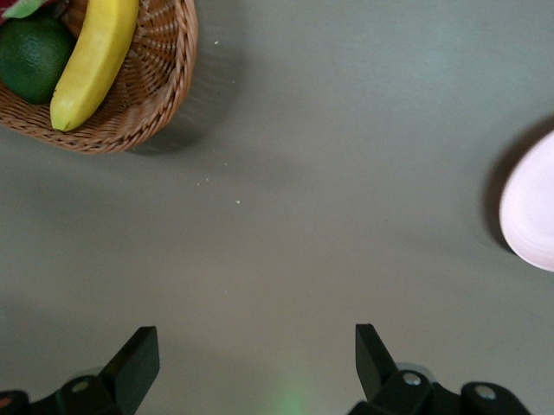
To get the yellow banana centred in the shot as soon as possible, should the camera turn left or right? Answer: left
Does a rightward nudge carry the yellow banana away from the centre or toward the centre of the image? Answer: toward the centre
